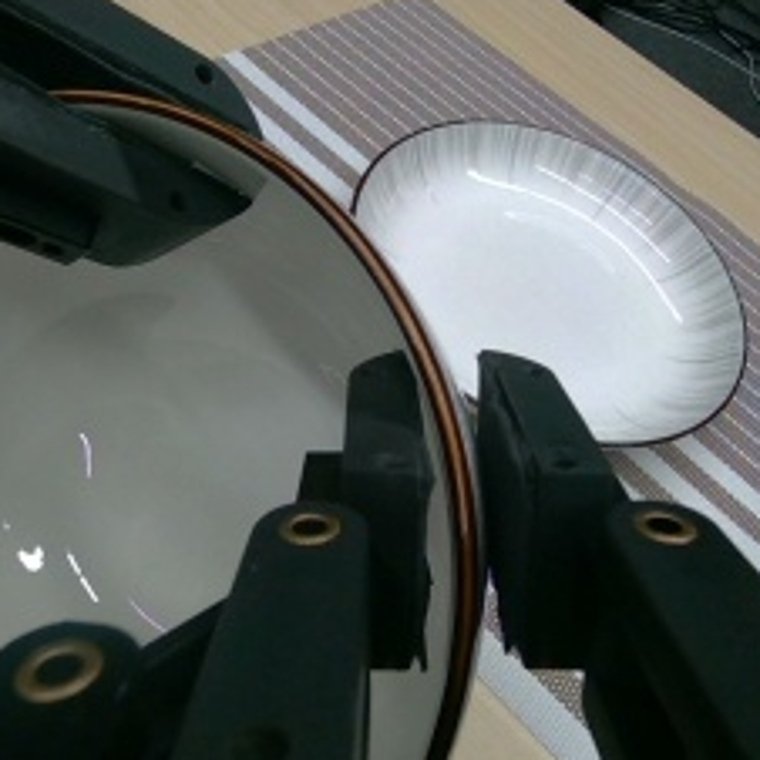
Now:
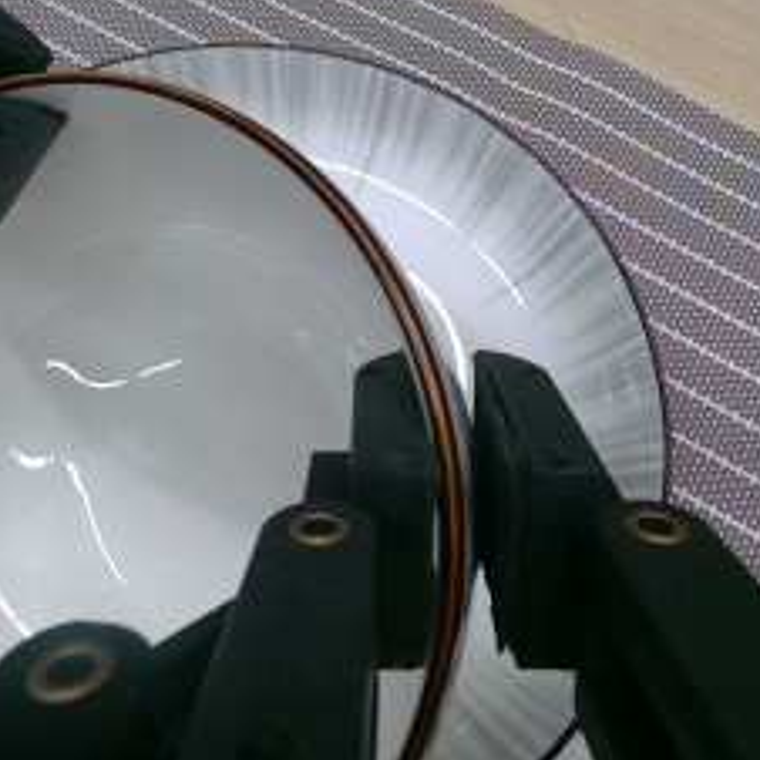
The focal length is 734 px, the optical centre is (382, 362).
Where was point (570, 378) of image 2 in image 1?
[693, 323]
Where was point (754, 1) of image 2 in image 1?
out of view
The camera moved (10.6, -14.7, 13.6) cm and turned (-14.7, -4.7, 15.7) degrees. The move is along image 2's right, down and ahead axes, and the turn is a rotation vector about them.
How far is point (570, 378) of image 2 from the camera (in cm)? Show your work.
Match in image 1: (693, 323)
Lens distortion: small
Corrected for the turn = (693, 323) rotated by (14.7, 4.7, -15.7) degrees = (737, 21)
Parallax in y = 21 - 378 = -357 px
Pixels from centre = 21 - 362 = -341 px
Depth = (focal length * move down - pixels from centre * move ahead) / parallax = (734 * (-14.7) - (-341) * 13.6) / (-357) = (-10789.8 - (-4637.6)) / (-357) = -6152.2 / (-357) = 17.2 cm
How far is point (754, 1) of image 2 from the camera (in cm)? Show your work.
Match in image 1: out of view, so can't triangulate
Depth by eye: about 24.3 cm
